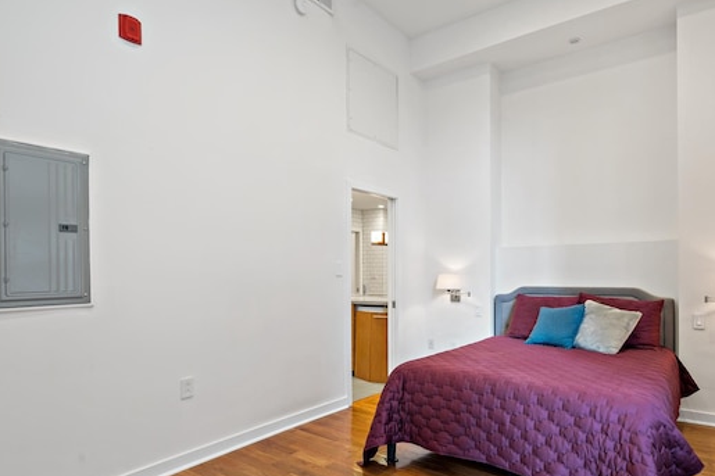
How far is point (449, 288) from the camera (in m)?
4.672
